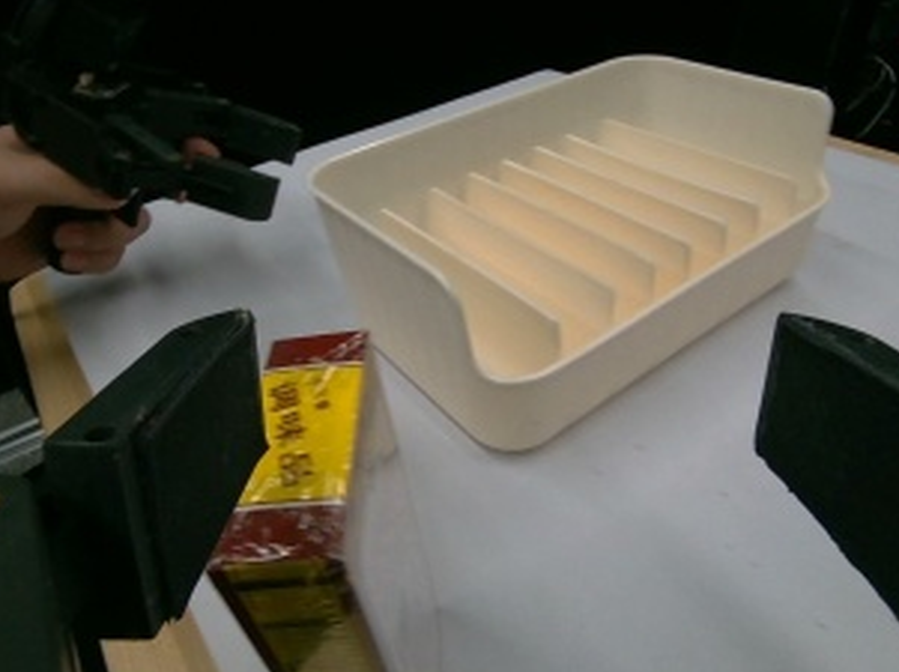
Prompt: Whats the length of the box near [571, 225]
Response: 24.2 centimeters

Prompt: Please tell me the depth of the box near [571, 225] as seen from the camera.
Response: 29.5 centimeters

